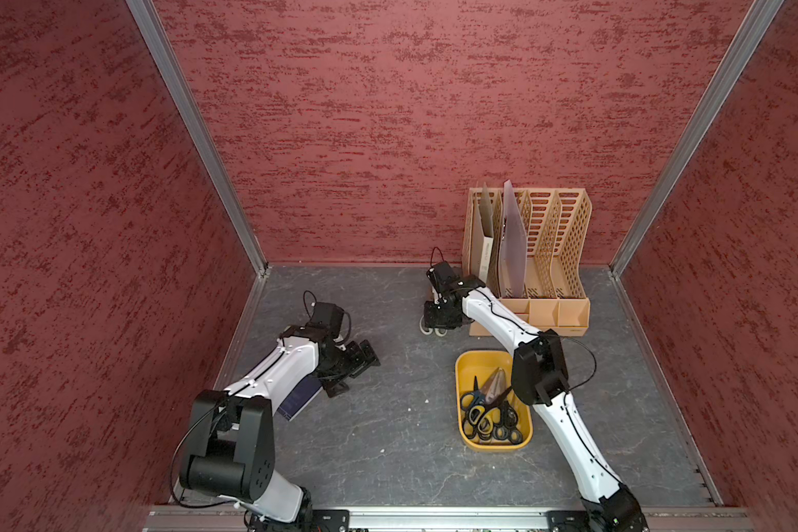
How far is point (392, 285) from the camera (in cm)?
119.1
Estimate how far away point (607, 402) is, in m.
0.944
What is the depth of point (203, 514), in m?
0.785
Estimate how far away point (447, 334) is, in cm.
106.6
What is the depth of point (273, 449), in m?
0.492
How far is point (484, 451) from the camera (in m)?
0.855
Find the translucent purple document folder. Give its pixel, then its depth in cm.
(513, 277), 119.0 cm
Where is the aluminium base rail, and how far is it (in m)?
(392, 529), 0.772 m
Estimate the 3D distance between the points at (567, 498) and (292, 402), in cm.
66.9
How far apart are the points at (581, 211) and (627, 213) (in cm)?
17.1
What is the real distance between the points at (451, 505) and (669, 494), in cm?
47.5
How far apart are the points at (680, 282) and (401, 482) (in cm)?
86.7
